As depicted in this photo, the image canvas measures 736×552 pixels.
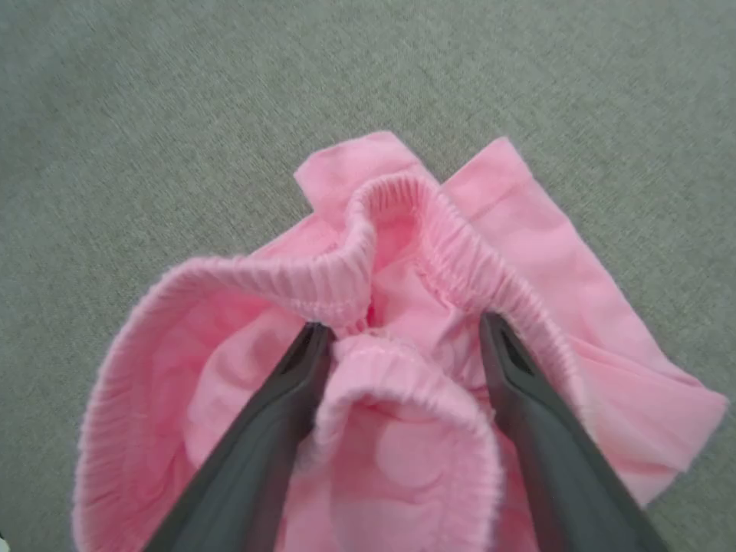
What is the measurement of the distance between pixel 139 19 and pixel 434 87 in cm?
15.3

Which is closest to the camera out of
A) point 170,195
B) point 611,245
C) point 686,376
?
point 686,376

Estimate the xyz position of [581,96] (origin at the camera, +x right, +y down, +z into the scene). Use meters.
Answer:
(0.097, -0.082, 0.161)

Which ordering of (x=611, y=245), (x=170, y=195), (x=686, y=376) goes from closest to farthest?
(x=686, y=376), (x=611, y=245), (x=170, y=195)

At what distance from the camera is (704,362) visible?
12.4 centimetres

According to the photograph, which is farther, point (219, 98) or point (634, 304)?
point (219, 98)

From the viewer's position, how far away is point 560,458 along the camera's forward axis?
0.204ft

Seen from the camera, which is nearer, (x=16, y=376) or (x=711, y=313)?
(x=711, y=313)

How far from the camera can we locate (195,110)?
6.86 inches

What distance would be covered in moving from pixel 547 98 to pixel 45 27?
0.849 ft

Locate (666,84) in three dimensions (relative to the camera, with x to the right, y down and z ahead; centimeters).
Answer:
(14.0, -9.1, 16.1)

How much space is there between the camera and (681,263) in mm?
136

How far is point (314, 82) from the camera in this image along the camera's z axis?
0.171m

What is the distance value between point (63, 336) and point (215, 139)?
10.3cm

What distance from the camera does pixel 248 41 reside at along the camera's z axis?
18.1 centimetres

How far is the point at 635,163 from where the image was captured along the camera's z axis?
150 millimetres

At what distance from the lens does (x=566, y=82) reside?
16.3 cm

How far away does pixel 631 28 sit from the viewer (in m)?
0.171

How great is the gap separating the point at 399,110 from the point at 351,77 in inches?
1.11

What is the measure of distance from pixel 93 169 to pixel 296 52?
0.342 ft

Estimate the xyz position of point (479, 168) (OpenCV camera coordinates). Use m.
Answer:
(0.044, -0.042, 0.144)

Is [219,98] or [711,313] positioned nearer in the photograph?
[711,313]

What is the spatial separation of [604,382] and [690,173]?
10.6 cm
